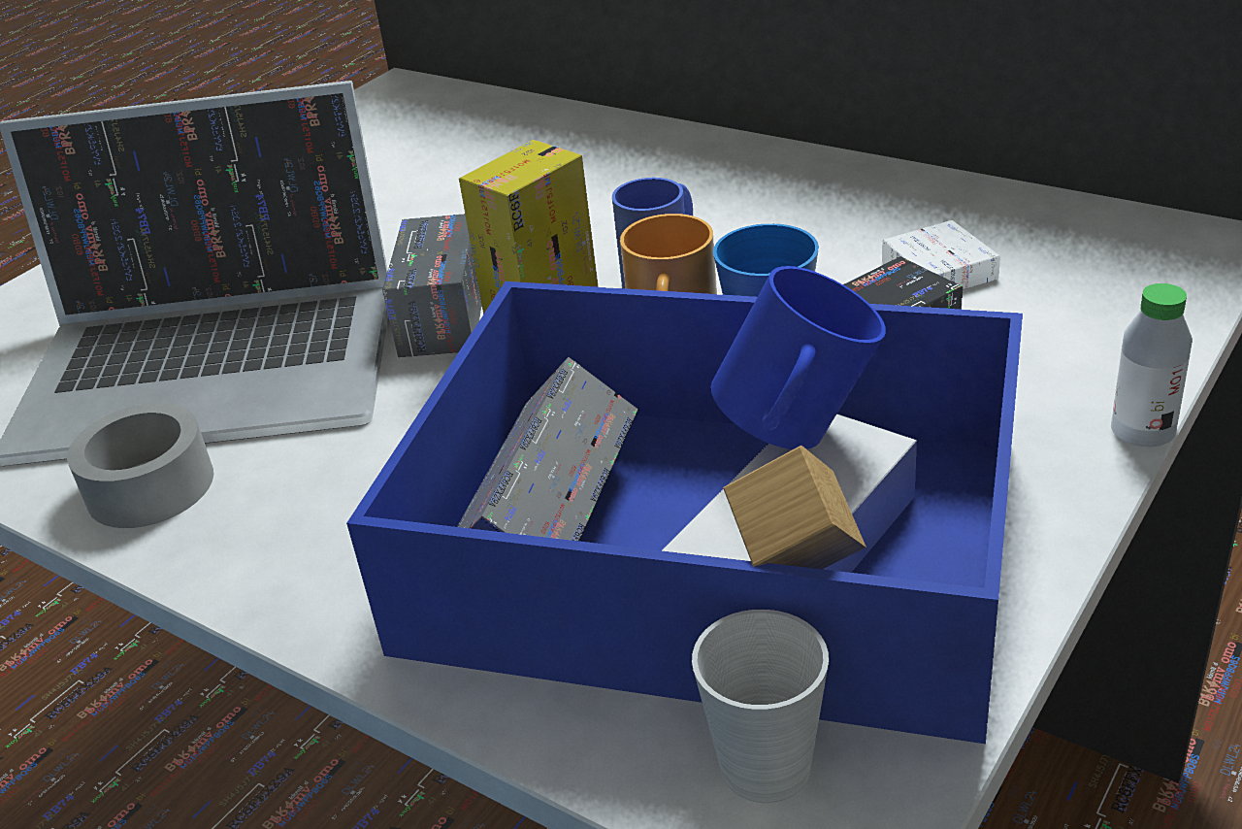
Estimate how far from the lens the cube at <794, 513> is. 31.1 inches
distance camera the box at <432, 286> 47.0 inches
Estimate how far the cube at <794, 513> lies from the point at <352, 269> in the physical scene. 26.2 inches
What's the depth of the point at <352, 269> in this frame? 51.7 inches
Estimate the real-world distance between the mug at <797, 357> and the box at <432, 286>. 16.0 inches
